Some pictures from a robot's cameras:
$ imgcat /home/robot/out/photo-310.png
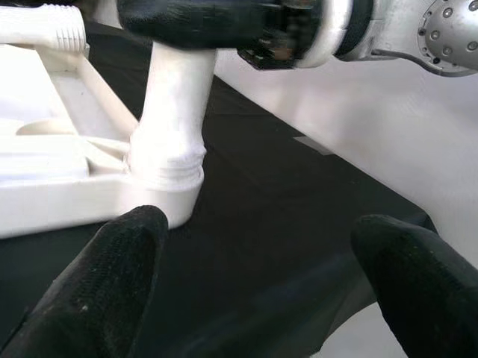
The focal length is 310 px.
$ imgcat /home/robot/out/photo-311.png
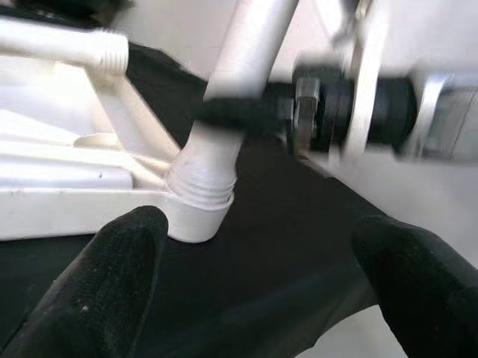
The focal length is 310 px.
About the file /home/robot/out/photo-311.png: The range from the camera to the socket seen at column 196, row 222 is 10 in.
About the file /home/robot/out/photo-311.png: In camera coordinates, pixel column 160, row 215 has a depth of 4 in.
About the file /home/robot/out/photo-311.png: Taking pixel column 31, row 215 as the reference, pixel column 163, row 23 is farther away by 25 in.
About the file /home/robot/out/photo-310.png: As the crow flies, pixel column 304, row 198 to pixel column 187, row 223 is 6 in.
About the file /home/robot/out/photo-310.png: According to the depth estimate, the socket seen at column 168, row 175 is 9 in from the camera.
